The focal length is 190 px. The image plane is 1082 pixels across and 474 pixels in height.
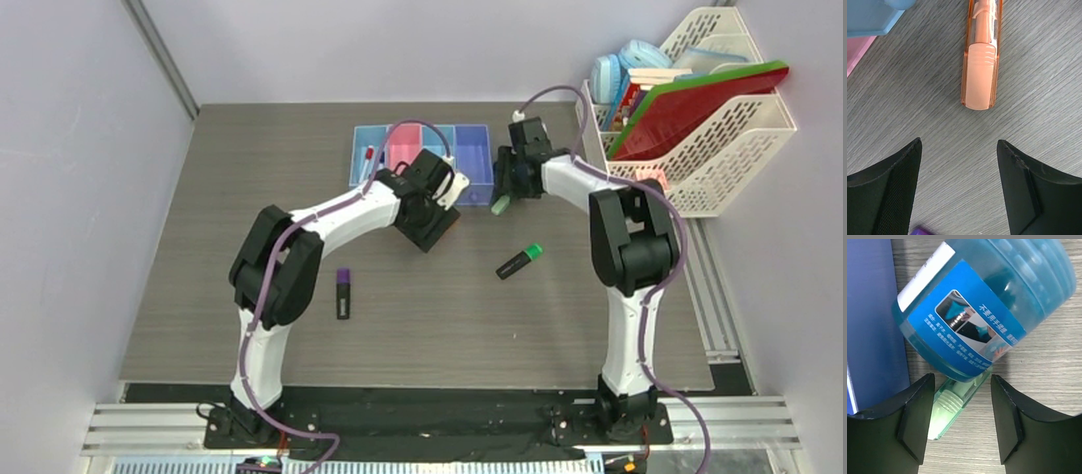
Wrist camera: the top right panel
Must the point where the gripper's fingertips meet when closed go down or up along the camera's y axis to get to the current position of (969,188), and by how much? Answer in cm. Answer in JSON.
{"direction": "down", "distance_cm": 5.6}

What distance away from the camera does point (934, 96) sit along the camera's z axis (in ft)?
0.54

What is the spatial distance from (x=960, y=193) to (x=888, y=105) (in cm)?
11.9

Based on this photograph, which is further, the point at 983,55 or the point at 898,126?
the point at 898,126

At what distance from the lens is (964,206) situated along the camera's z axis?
0.22m

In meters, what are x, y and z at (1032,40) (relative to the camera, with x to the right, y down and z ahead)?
(0.049, -0.055, 0.138)

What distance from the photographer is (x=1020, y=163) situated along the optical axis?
0.313 ft

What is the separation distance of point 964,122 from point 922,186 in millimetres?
94

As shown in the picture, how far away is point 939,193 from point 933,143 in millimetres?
65

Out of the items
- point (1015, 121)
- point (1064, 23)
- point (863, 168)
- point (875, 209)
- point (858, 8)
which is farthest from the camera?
point (863, 168)

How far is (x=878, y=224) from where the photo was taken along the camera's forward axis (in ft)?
0.23

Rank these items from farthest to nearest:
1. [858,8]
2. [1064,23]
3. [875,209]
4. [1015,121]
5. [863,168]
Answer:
[863,168] > [1015,121] > [1064,23] > [858,8] > [875,209]

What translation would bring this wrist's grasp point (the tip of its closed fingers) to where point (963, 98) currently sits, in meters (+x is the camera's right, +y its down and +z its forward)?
(0.002, -0.034, 0.001)

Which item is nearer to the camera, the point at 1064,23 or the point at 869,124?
the point at 1064,23

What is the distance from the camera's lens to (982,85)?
5.52 inches

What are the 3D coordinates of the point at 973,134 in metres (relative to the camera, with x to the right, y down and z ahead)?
(0.008, 0.015, 0.175)

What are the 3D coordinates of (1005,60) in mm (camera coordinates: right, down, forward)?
(31, -43, 145)

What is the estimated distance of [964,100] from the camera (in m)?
0.15

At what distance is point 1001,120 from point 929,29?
0.303 feet

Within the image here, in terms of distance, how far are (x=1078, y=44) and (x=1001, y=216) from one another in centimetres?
18.7

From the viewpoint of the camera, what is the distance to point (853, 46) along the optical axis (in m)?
0.13

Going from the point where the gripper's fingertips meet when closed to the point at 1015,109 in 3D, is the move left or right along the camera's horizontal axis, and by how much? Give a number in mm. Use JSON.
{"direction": "right", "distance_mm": 45}

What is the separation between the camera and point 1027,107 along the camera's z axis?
15.9cm

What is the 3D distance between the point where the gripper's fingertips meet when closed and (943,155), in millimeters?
47

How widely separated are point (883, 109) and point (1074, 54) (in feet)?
0.54

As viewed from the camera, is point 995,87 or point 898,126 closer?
point 995,87

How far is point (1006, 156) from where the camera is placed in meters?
0.12
